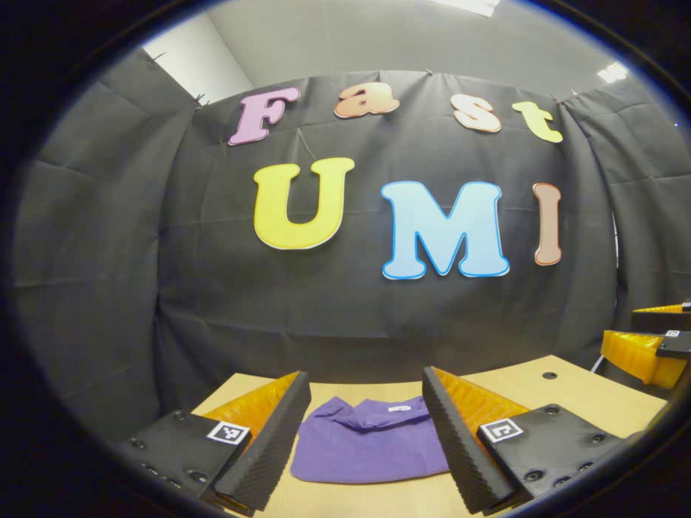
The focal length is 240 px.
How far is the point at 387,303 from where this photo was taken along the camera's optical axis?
66.3cm

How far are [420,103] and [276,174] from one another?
2.038 feet

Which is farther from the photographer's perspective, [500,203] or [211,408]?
[500,203]

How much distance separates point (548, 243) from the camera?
0.574m

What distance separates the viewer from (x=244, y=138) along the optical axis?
867mm

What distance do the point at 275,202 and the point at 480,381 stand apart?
0.948 meters

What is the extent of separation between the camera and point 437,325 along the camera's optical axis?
0.630 m

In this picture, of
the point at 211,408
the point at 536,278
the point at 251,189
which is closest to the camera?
the point at 211,408

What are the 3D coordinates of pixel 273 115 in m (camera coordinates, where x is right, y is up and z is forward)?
(-0.343, 0.735, 0.860)

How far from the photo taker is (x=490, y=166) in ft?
2.052

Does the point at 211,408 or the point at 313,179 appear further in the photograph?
the point at 313,179

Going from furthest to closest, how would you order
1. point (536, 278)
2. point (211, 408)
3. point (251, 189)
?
point (251, 189), point (536, 278), point (211, 408)

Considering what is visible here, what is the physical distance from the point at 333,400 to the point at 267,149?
0.984 metres

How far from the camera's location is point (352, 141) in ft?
2.446

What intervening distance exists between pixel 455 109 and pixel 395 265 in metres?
0.719

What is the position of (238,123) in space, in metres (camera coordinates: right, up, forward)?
(-0.528, 0.735, 0.887)

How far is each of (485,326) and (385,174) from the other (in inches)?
24.70

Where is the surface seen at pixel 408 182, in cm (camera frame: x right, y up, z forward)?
(18.5, 25.9, 66.0)

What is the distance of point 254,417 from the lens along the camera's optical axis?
7.8 centimetres

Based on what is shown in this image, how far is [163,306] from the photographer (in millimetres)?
812

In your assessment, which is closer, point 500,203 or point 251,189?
point 500,203

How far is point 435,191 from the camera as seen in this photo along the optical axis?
66.1cm

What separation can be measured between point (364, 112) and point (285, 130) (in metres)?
0.322
